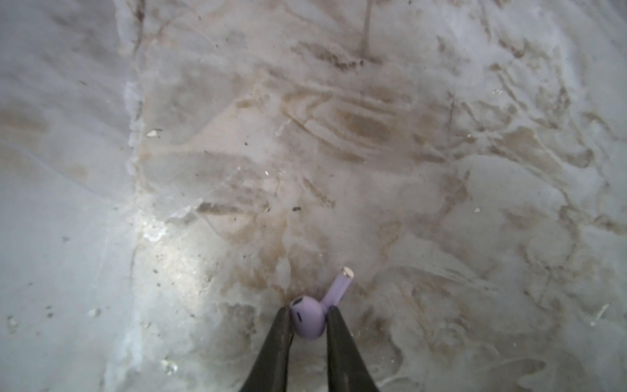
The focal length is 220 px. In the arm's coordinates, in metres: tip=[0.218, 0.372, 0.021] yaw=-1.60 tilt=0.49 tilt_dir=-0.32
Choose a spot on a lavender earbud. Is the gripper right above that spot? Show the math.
Lavender earbud: pixel (308, 311)
Spot straight below the gripper: (306, 319)
Offset right in the picture ≈ 0.001 m
Offset up in the picture ≈ 0.004 m
Picture right, in the arm's axes = (cos(yaw), sin(yaw)) = (cos(-1.60), sin(-1.60)) = (-0.029, -1.000)
Picture up, in the arm's axes = (-sin(yaw), cos(yaw)) = (1.000, -0.029)
Move = offset right * picture right + offset up * picture up = 0.001 * (-0.029, -1.000) + 0.004 * (1.000, -0.029) = (0.004, -0.001) m
Target = tip + move = (0.218, 0.372) + (0.004, -0.001) = (0.222, 0.371) m
Length of the move = sqrt(0.004^2 + (-0.001)^2) = 0.004 m
Lined up (within 0.02 m)? 0.004 < 0.02, so yes
